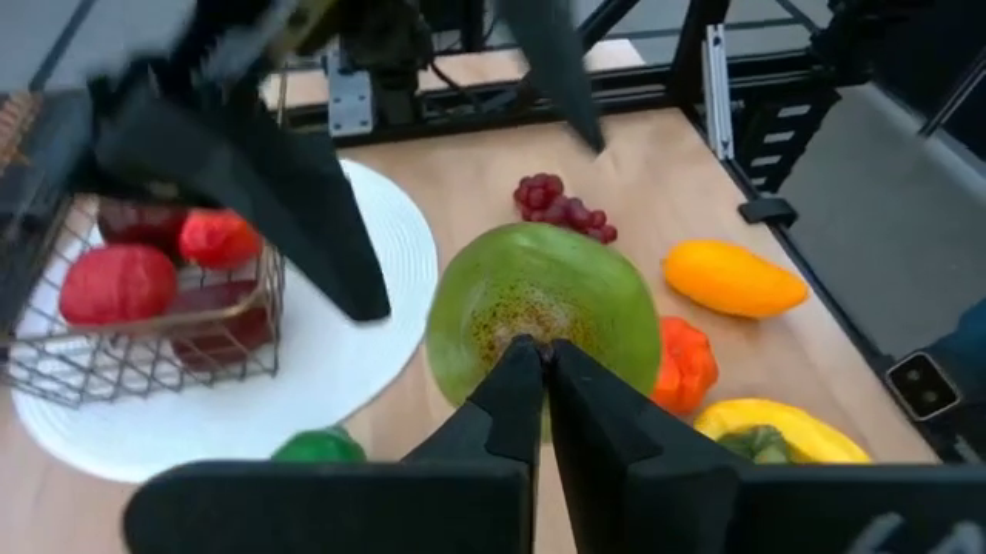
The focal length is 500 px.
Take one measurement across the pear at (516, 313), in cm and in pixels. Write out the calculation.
Real size ~ 6.8 cm
Edge pixels: (428, 319), (653, 304)
Size in pixels = sqrt((653 - 428)**2 + (319 - 304)**2) = 225 px
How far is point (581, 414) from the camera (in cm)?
7.7
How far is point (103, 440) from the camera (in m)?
0.38
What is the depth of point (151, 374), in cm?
40.7
